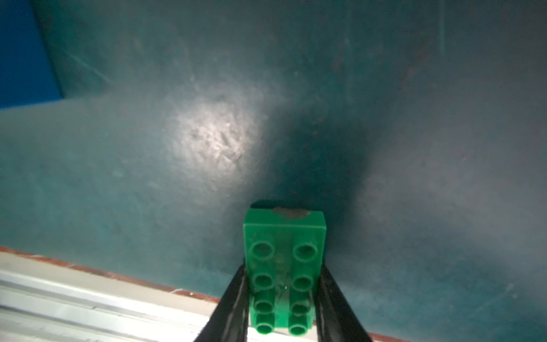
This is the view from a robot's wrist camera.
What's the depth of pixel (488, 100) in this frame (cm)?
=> 6.0 cm.
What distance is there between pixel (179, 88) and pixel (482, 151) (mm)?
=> 107 mm.
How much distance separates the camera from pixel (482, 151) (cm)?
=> 6.7 cm.
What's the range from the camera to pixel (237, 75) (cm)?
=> 6.2 cm.
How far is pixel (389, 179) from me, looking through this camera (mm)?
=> 73 mm.
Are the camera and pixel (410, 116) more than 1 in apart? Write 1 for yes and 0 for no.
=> 1
